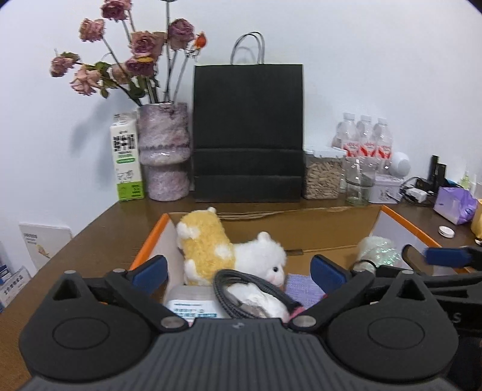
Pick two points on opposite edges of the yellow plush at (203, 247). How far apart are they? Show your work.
Physical size ~ 5.4 cm
Edges: (183, 251), (230, 242)
Size in the image = sqrt((230 - 183)**2 + (251 - 242)**2) = 48 px
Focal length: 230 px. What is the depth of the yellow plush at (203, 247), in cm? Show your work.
Distance = focal length * physical size / size in the image = 230 * 5.4 / 48 = 25.9 cm
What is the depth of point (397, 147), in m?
0.588
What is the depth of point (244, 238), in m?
0.311
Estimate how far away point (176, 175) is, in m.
0.536
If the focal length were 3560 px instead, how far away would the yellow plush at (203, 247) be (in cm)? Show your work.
Distance = focal length * physical size / size in the image = 3560 * 5.4 / 48 = 400.5 cm
